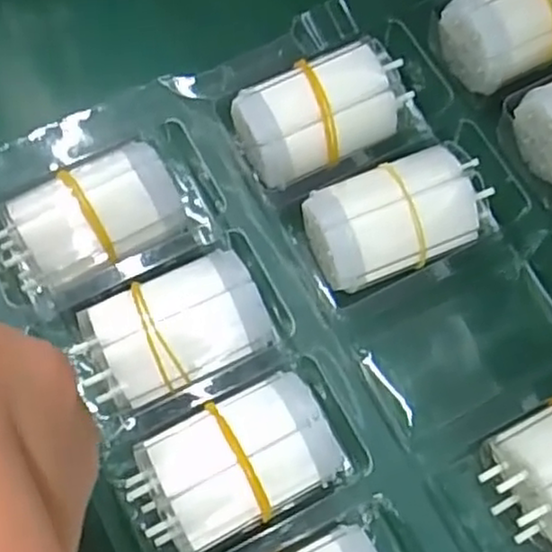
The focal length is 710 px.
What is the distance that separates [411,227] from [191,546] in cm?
12.9

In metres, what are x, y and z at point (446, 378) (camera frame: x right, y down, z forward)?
(0.064, 0.038, 0.266)

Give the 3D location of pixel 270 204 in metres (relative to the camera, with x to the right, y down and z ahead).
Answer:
(-0.002, -0.029, 0.290)

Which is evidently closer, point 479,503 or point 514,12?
point 479,503

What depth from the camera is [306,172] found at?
276 mm

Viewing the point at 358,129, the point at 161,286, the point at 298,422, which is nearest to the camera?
the point at 298,422

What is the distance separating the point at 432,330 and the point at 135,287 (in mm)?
112

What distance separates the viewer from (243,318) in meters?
0.240

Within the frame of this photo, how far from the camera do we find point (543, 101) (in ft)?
0.872

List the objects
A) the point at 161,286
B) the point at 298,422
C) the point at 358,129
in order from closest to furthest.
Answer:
the point at 298,422 < the point at 161,286 < the point at 358,129

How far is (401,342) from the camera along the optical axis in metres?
0.269

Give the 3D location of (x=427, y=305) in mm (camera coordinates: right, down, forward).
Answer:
(58, 11, 272)

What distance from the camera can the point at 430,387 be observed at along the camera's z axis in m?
0.265

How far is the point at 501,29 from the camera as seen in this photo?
28.1 centimetres

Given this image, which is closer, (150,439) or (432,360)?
(150,439)

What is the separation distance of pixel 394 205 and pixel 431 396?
2.86 inches

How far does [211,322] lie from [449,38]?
0.159 meters

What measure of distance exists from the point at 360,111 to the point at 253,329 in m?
0.093

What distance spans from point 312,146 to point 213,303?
74 mm

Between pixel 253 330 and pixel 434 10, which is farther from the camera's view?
pixel 434 10

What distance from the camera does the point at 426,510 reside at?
9.93 inches

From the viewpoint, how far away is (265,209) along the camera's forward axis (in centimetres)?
28.9

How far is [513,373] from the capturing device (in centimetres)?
26.4
